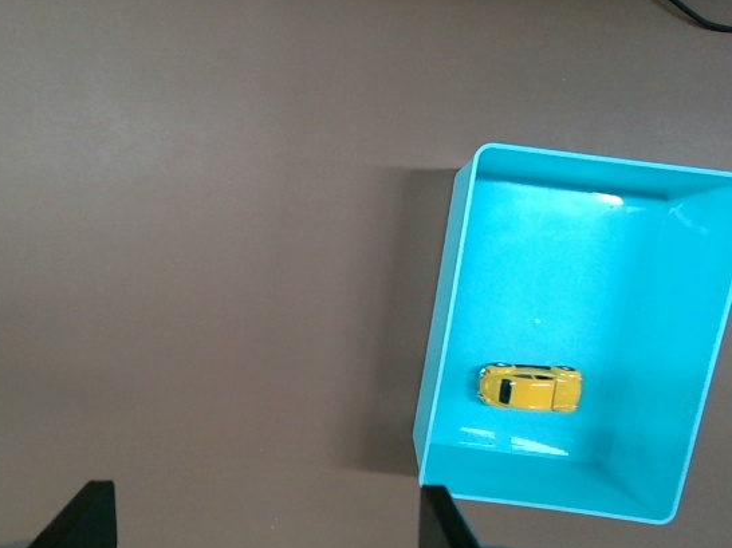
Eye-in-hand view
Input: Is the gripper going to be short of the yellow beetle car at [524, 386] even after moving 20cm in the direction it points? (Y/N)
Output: Y.
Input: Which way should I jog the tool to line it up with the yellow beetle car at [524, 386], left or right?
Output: From what I can see, right.
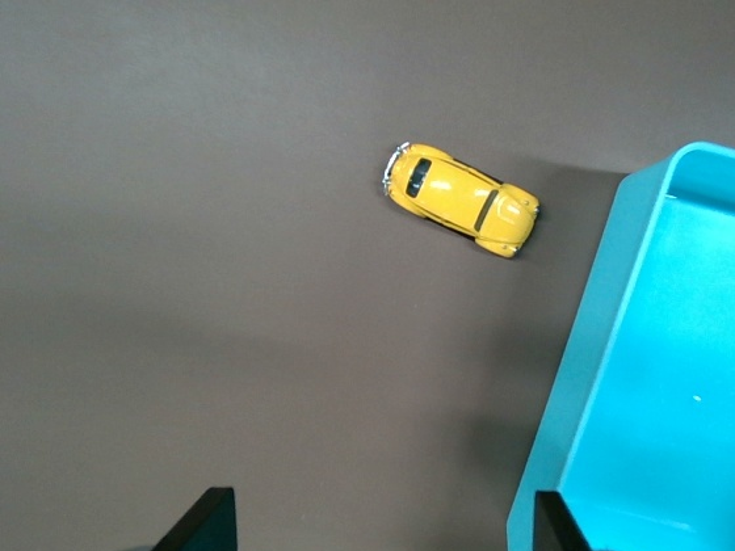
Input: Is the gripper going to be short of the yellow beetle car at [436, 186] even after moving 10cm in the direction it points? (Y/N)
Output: Y.
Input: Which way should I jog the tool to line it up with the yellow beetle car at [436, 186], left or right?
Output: From what I can see, right.
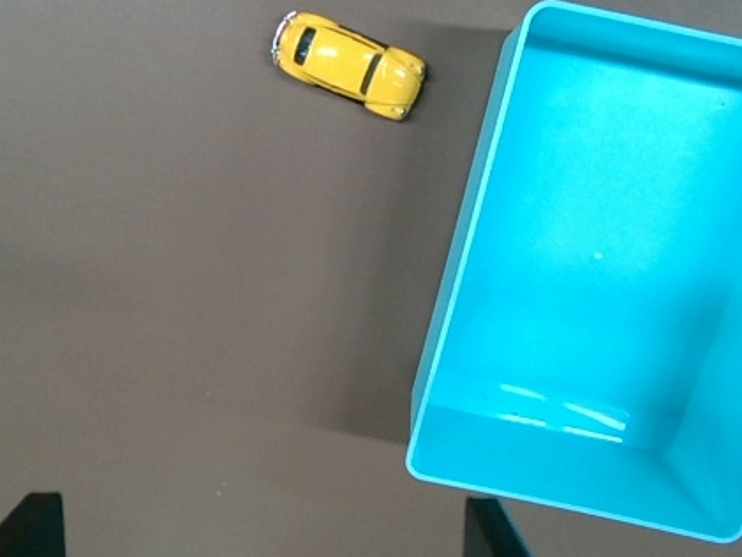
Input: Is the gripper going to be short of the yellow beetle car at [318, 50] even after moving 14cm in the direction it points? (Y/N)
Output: Y.
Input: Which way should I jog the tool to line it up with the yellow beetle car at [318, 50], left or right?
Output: From what I can see, right.
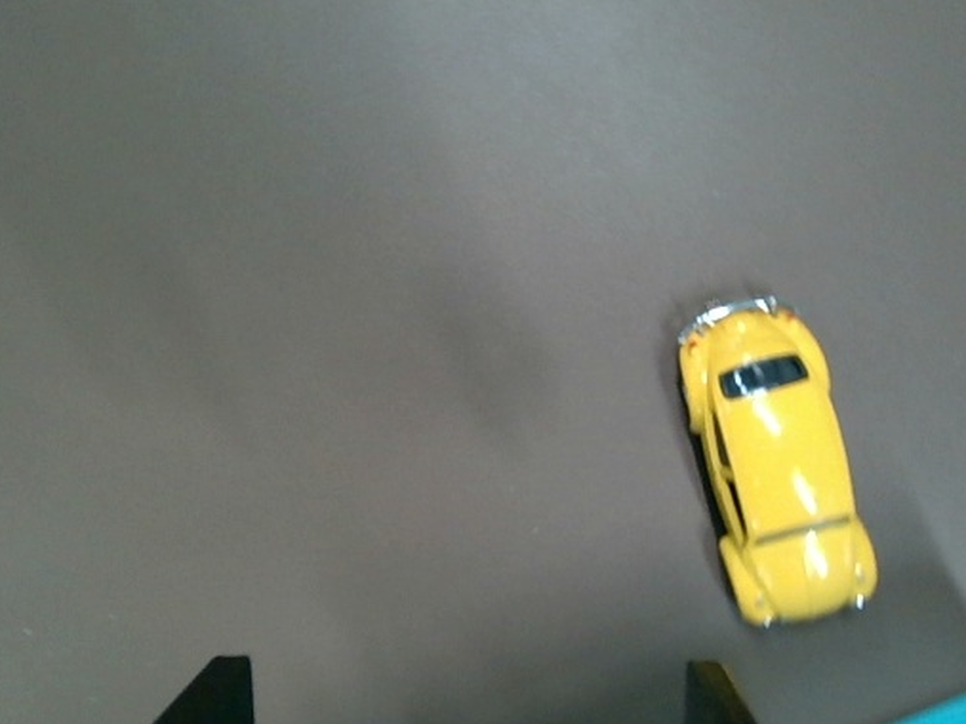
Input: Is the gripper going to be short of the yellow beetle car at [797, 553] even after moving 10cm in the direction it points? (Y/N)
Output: N.
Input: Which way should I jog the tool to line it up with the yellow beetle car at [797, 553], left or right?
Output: From what I can see, right.
